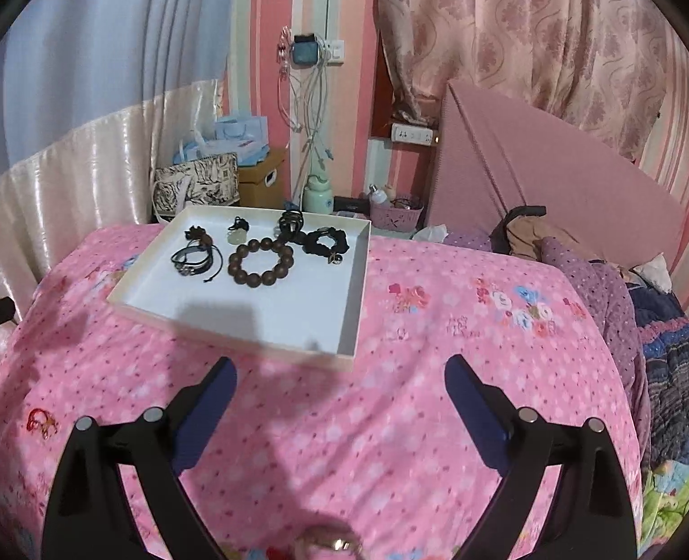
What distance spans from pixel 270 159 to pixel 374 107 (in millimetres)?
401

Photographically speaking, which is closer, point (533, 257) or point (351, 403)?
point (351, 403)

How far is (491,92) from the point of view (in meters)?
0.68

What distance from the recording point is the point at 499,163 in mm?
790

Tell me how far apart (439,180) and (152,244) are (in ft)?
2.74

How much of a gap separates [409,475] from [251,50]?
116.2cm

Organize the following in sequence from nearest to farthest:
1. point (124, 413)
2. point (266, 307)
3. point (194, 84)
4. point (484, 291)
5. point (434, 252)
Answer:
point (124, 413) < point (266, 307) < point (484, 291) < point (434, 252) < point (194, 84)

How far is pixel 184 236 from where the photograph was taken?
415 millimetres

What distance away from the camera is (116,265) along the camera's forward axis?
1.148 feet

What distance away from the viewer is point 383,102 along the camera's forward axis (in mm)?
808

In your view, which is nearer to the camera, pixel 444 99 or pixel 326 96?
pixel 444 99

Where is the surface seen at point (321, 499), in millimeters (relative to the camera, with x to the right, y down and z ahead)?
(-18, 184, 179)

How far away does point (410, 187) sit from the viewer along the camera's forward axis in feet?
3.38

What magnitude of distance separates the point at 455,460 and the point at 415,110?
38.82 inches

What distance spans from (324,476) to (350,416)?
0.212 feet

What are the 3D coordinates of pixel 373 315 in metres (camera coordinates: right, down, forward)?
(0.034, 0.043, 0.331)

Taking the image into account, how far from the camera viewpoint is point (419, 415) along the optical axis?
24.0cm

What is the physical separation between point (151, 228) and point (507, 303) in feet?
2.05

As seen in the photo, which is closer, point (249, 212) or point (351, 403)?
point (351, 403)

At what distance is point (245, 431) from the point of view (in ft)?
0.72

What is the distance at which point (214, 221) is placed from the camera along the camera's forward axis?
445 mm

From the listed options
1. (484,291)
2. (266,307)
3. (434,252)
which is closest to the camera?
(266,307)

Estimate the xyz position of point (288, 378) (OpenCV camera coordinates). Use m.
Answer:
(-0.056, 0.099, 0.265)
